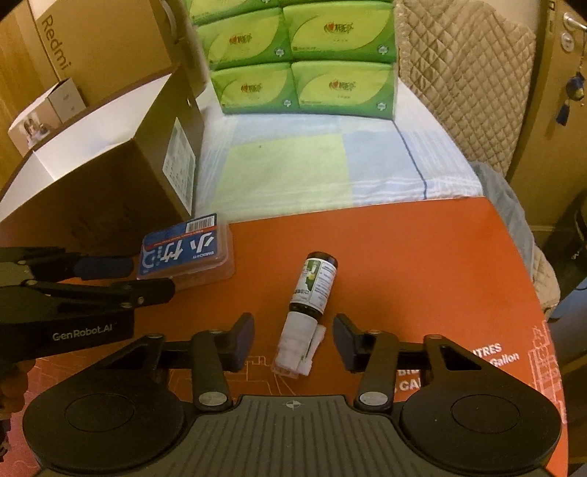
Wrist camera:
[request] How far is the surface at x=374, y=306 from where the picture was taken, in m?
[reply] roughly 0.191 m
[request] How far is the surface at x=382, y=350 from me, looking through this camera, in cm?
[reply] roughly 8.2 cm
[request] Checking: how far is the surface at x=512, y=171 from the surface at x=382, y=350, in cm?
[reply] roughly 85.8 cm
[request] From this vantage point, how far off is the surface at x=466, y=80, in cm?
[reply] roughly 43.4 cm
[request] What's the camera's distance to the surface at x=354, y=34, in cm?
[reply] roughly 23.5 cm
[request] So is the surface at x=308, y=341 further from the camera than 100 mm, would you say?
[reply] yes
